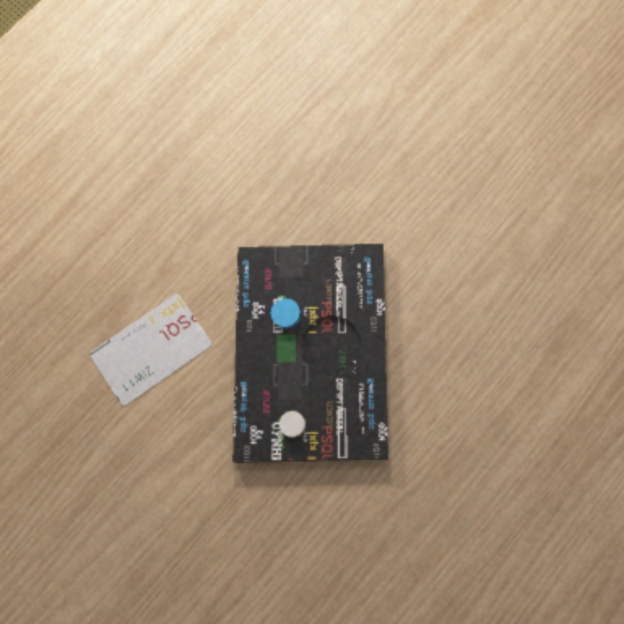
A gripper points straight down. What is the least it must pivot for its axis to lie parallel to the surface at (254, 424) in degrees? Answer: 90
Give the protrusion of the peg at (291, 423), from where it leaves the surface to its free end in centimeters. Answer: 0.8
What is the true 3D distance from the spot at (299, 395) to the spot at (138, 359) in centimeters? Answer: 13.7
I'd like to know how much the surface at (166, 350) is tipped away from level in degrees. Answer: 0
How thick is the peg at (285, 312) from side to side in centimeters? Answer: 2.3
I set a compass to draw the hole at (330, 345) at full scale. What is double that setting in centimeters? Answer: 4.9
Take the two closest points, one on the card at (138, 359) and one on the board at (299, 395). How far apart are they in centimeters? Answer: 2.2
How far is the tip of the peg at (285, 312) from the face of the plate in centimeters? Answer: 0.8
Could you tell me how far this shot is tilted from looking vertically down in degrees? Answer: 15
